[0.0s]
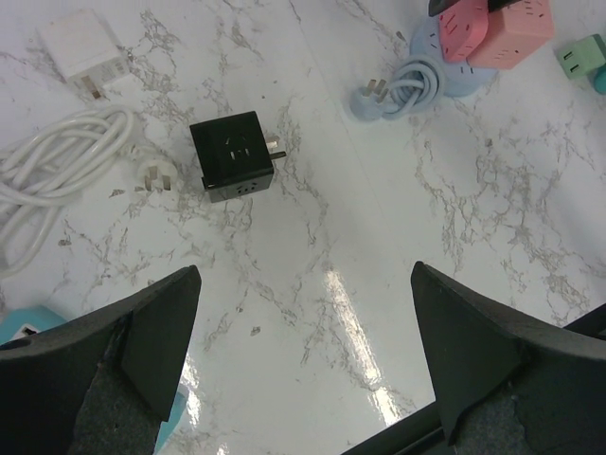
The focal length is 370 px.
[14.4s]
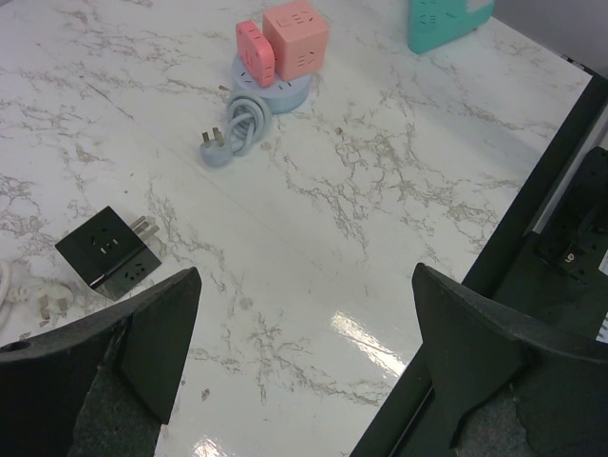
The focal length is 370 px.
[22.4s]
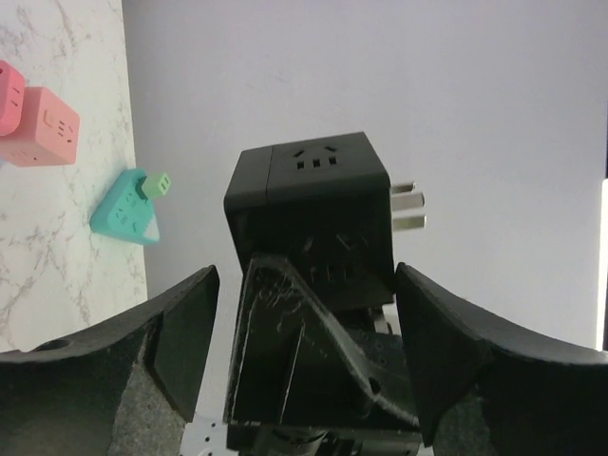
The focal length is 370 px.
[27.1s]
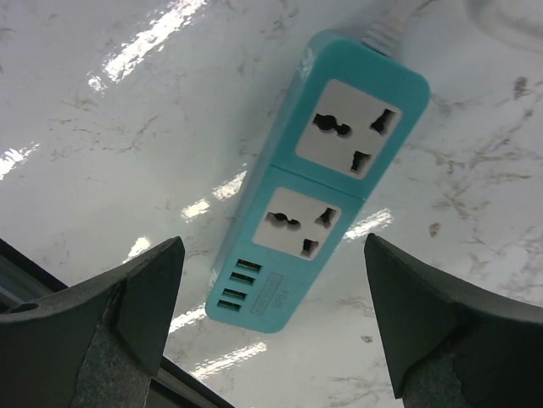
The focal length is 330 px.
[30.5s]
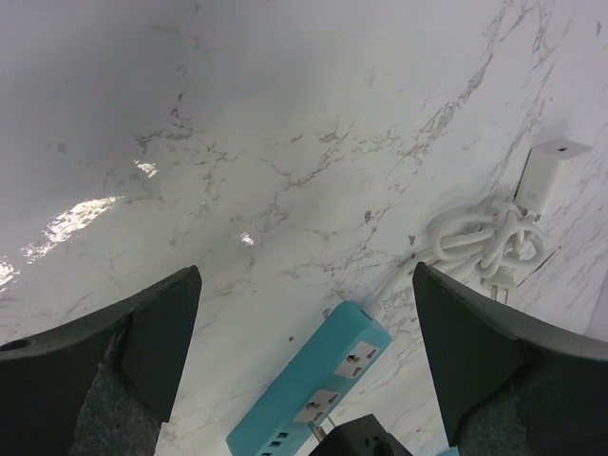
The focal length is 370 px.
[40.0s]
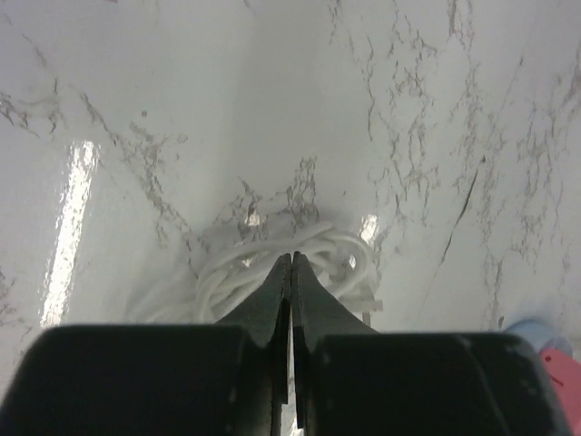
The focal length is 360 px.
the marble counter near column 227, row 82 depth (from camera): 22.1 centimetres
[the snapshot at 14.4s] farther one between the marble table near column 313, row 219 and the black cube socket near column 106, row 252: the marble table
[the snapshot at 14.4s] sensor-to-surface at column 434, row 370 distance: 12.5 centimetres
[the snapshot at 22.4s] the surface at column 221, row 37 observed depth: 73.6 centimetres
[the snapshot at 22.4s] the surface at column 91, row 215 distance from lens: 55.9 centimetres
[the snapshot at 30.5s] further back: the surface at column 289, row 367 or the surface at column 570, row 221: the surface at column 570, row 221
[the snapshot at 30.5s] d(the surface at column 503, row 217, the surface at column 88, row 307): 30.6 centimetres
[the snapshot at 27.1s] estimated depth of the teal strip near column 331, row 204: 15.3 centimetres
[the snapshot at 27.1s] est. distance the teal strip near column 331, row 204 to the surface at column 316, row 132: 3.5 centimetres
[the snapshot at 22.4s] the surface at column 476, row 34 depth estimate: 71.5 centimetres
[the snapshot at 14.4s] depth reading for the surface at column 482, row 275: 42.8 centimetres
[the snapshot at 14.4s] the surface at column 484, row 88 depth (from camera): 53.4 centimetres
